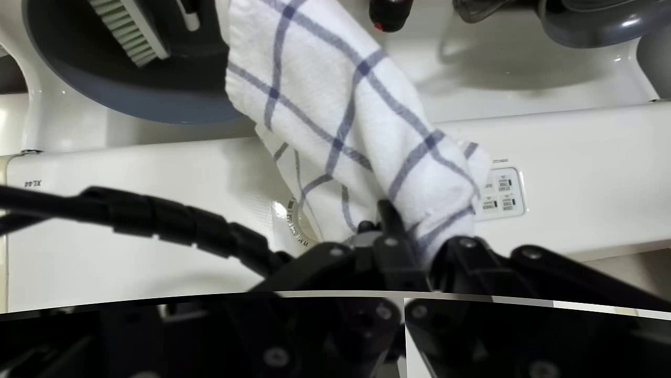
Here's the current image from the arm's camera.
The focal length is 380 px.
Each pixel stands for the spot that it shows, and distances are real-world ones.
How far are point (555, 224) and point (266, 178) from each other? Around 10.5 inches.
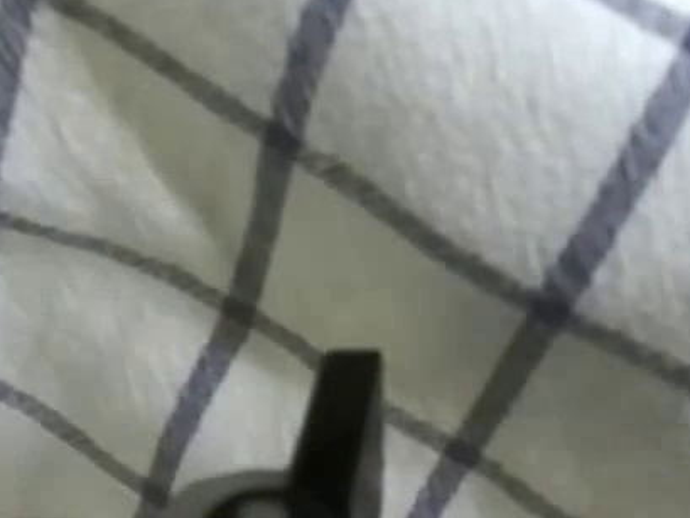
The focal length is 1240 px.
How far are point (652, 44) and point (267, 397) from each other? Around 3.1 inches.
